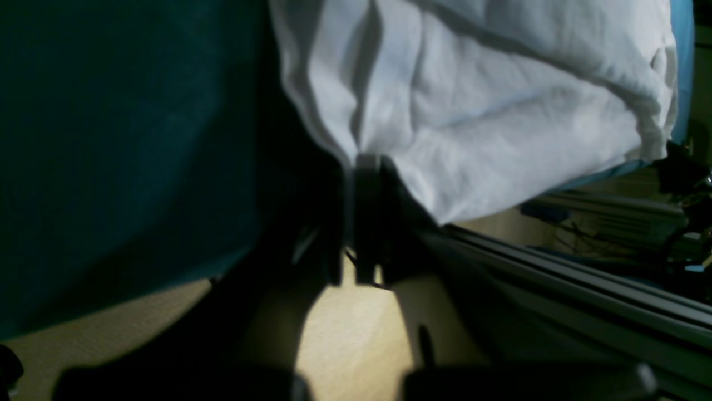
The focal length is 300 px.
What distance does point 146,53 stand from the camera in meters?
0.079

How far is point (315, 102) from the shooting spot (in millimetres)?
108

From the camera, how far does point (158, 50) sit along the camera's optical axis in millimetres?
80

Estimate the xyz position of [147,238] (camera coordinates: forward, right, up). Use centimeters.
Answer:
(8.8, -6.2, -1.0)

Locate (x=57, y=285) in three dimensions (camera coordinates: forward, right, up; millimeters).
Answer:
(78, -80, -21)

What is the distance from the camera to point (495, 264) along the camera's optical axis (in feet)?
1.075

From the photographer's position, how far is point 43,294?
7.7 centimetres

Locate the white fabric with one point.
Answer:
(473,111)

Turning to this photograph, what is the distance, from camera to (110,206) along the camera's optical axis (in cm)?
8.1

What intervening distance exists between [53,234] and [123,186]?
0.019 metres

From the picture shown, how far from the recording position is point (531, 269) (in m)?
0.311

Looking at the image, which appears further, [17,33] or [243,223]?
[243,223]

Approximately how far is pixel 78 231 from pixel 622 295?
1.195 feet

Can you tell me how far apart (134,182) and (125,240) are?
0.017 meters

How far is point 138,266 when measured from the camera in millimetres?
88

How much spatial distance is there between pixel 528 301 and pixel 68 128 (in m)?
0.350

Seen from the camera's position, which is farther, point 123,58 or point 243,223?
point 243,223
